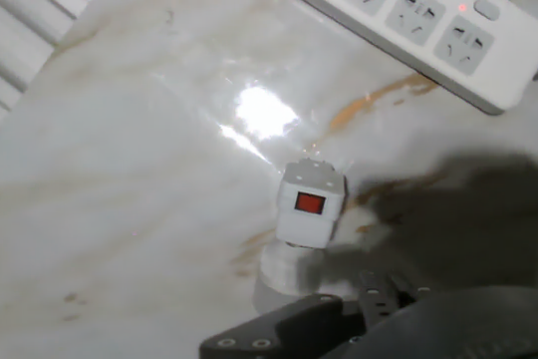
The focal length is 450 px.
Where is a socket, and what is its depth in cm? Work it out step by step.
Position in the image: (464, 44)
Edges: (451, 65), (476, 25)
Apparent size = √((476 - 451)² + (65 - 25)²) = 47 px
Physical size ≈ 3.3 cm
Distance = focal length · physical size / apparent size = 450 · 3.3 / 47 = 31.6 cm
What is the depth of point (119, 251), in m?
0.37
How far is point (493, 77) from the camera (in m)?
0.33
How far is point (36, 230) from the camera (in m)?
0.37
